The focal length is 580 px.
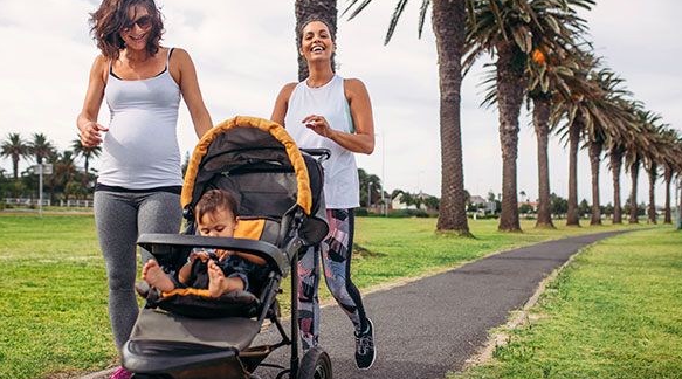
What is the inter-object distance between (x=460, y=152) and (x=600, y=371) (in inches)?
664

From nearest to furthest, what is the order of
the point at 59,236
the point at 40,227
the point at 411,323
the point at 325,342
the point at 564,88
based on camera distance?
1. the point at 325,342
2. the point at 411,323
3. the point at 59,236
4. the point at 40,227
5. the point at 564,88

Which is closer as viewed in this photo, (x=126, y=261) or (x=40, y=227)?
(x=126, y=261)

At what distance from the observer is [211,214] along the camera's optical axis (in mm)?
2787

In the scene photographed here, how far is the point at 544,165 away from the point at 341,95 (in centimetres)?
3145

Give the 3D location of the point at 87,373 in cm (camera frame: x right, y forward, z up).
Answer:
(-168, 382, -122)

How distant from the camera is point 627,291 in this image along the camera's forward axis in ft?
27.9

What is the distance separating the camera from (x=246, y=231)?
3001 millimetres

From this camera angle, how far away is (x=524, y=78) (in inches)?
1178

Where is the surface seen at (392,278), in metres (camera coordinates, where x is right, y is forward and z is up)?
(0.83, 9.47, -1.45)

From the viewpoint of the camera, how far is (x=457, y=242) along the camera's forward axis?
19.0m

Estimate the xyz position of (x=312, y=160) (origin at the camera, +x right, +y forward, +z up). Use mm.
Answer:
(-154, 3180, 156)

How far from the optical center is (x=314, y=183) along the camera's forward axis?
3.13m

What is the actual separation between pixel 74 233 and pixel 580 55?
25.0 metres

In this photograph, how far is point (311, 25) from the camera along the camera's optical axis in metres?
3.71

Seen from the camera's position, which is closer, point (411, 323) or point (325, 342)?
point (325, 342)

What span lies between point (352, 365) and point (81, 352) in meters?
2.06

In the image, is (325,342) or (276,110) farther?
(325,342)

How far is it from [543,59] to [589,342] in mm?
26383

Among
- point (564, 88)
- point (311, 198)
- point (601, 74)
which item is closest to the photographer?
point (311, 198)

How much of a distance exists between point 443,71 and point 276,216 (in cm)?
1858

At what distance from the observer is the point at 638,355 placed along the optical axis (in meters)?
4.65

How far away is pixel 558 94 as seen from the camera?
36.3 metres
